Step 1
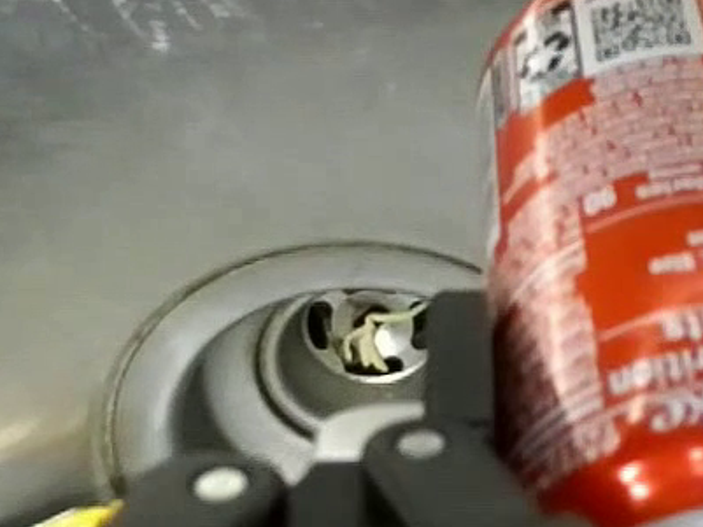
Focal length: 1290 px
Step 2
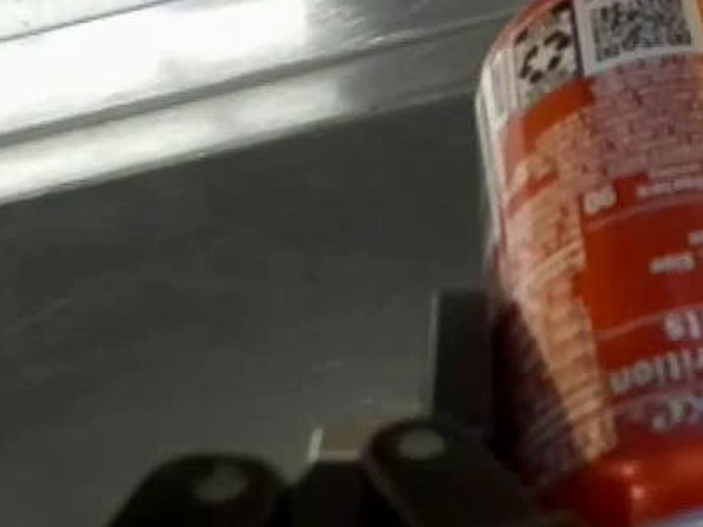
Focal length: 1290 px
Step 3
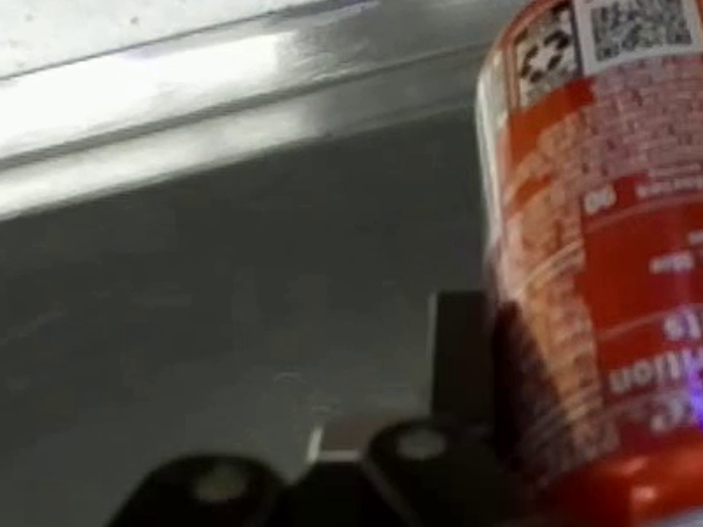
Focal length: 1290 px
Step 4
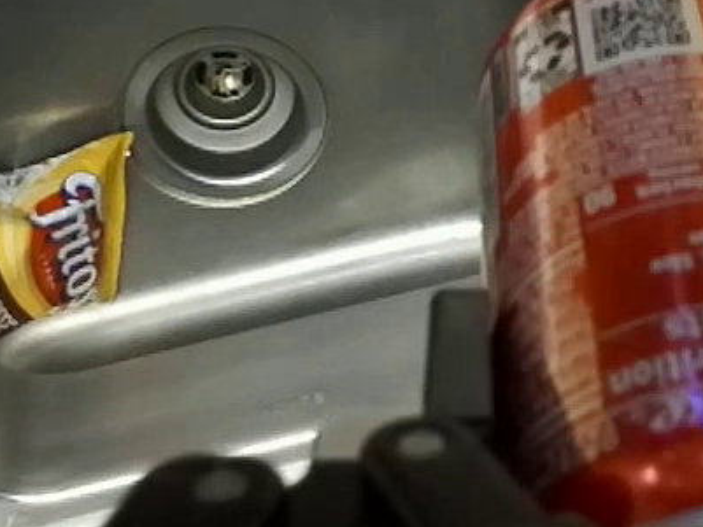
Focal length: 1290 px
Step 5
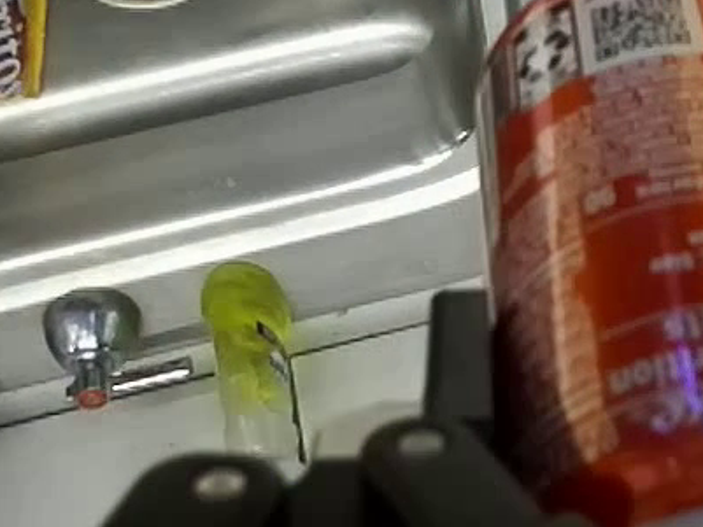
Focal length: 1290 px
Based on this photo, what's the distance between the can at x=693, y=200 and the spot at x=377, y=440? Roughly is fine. 5 centimeters
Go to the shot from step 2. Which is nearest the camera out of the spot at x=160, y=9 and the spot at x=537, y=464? the spot at x=537, y=464
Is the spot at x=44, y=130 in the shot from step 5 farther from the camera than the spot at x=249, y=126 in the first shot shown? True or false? true
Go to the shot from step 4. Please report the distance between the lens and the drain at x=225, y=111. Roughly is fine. 70 centimeters
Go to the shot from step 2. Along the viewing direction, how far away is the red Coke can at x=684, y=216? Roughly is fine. 14 centimeters
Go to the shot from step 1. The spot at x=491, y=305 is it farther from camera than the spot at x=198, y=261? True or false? false
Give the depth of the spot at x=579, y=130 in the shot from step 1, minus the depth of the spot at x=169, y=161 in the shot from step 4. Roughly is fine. -55 centimeters
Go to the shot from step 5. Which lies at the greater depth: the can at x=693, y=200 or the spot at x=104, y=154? the spot at x=104, y=154
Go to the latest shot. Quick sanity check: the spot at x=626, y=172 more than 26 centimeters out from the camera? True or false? false
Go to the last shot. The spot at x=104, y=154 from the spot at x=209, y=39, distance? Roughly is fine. 10 centimeters
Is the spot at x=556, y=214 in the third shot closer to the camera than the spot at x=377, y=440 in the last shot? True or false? false
